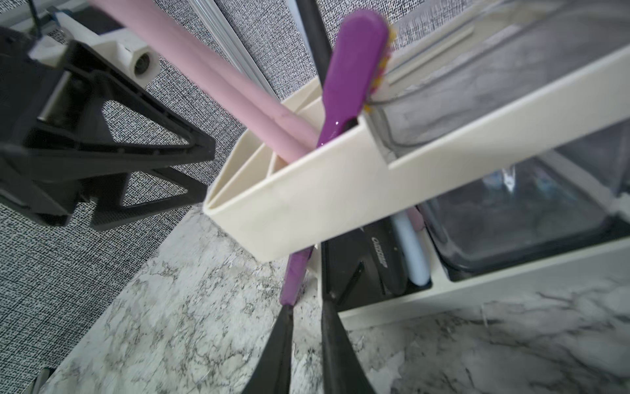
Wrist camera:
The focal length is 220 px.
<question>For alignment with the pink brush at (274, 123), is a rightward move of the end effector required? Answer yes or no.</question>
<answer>No</answer>
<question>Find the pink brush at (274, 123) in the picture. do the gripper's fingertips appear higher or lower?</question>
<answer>In the picture, the gripper's fingertips appear lower than the pink brush at (274, 123).</answer>
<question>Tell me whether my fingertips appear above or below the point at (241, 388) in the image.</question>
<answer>The fingertips appear above the point at (241, 388) in the image.</answer>
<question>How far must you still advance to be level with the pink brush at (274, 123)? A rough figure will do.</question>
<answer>2 cm in the pointing direction.</answer>
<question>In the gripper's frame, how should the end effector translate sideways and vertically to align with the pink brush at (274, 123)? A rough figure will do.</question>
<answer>The gripper should go 1 cm left and 7 cm up.</answer>
